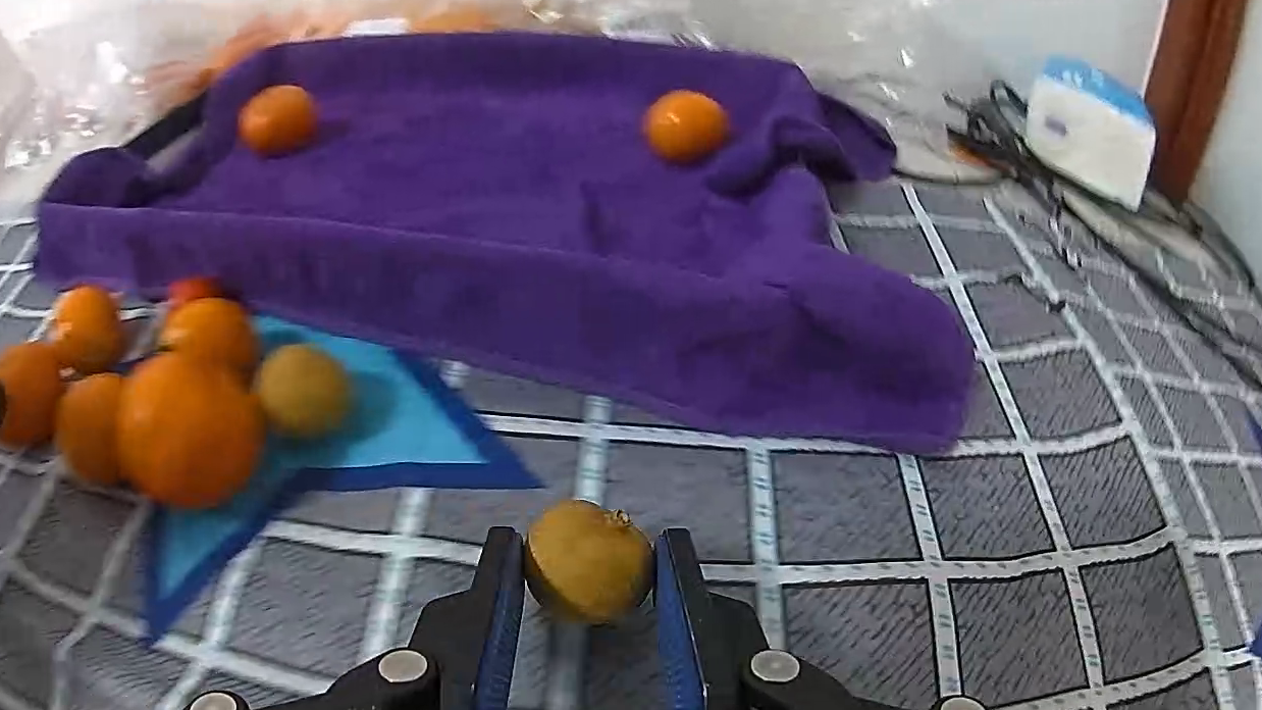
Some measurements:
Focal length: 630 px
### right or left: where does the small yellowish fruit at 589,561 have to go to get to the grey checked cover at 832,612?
right

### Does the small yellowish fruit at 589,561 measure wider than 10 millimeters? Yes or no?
yes

